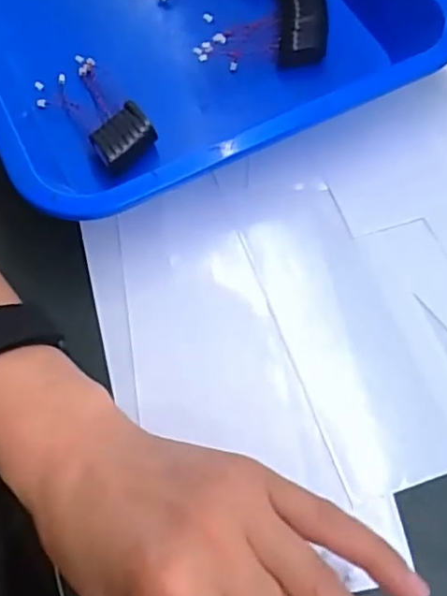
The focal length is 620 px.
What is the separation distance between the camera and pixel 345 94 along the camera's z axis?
0.35m

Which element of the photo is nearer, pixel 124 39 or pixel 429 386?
pixel 429 386

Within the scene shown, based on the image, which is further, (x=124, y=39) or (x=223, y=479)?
(x=124, y=39)

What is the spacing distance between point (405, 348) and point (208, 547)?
0.516 ft

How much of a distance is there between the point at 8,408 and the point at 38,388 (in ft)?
0.05

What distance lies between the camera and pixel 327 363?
314 millimetres

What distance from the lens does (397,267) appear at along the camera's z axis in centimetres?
33.3

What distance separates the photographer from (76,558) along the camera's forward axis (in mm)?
227

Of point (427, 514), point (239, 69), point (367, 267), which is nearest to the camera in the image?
point (427, 514)

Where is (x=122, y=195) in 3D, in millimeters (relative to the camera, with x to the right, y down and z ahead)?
(-50, -51, 300)

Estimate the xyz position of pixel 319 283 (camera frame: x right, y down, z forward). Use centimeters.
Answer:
(5.0, -0.9, 32.9)

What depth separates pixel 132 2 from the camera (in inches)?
15.85

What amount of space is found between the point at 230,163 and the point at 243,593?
222 mm

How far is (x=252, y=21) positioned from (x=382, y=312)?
0.646 feet

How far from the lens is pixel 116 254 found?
330mm

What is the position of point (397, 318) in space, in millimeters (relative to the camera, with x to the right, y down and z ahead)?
(89, 10, 323)

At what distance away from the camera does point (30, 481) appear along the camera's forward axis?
24.8 cm

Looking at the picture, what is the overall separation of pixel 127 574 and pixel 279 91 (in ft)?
0.94

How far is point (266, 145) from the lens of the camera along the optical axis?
350 mm

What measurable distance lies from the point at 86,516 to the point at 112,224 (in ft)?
0.52

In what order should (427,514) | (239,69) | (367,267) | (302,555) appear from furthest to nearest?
(239,69)
(367,267)
(427,514)
(302,555)

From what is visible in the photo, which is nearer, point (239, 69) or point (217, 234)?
point (217, 234)

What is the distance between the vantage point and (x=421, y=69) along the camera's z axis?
33.1 centimetres
